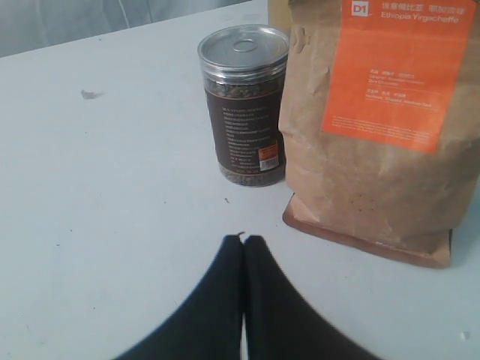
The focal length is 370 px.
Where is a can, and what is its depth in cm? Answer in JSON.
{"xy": [244, 56], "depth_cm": 27.3}
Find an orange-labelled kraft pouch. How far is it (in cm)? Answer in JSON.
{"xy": [380, 112], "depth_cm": 21.2}
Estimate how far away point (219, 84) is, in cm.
26.8
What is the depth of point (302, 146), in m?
0.24
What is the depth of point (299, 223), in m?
0.29
